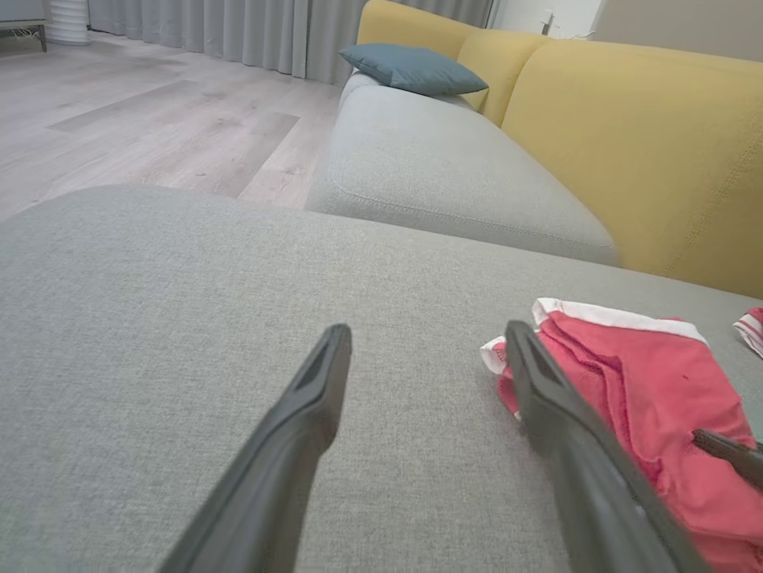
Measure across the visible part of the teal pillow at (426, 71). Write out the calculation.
True size ~ 66.5 cm
Edges: (340, 52), (487, 85)
Size in the image = sqrt((487 - 340)**2 + (85 - 52)**2) = 151 px
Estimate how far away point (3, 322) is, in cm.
21.5
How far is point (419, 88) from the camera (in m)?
1.54
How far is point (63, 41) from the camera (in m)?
2.32
